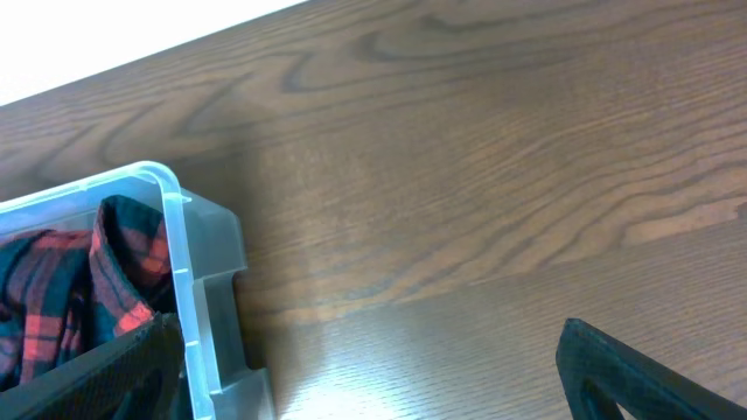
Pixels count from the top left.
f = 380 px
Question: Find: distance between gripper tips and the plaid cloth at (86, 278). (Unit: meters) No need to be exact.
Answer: roughly 0.26 m

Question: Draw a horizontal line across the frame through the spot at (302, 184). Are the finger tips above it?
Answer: No.

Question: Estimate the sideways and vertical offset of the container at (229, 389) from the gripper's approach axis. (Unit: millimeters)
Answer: In the end effector's frame, pointing the fingers straight at the container at (229, 389) calls for a shift of 109 mm to the left and 176 mm down.

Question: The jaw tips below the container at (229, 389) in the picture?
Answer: No.

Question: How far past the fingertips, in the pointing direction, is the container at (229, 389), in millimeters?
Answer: Looks like 133 mm.

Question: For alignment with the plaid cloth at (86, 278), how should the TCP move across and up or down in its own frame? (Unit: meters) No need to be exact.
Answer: Move the gripper 0.20 m to the left and 0.08 m down.

